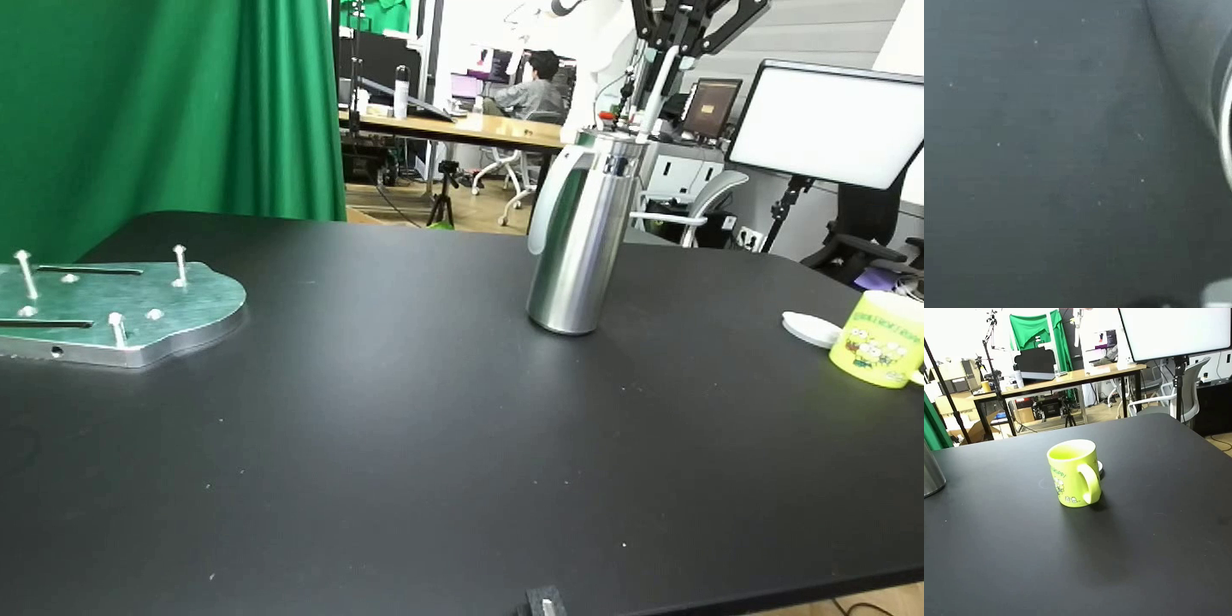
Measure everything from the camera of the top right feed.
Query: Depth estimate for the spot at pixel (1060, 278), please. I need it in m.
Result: ~0.488 meters.
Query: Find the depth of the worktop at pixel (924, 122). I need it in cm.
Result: ~45.3 centimeters.
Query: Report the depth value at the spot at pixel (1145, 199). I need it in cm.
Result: ~46.8 centimeters.
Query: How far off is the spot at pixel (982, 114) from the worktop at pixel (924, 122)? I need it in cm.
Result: ~3.3 centimeters.
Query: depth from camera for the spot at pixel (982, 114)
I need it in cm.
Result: ~45.1 centimeters.
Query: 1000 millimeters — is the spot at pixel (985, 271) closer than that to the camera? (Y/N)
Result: Y.
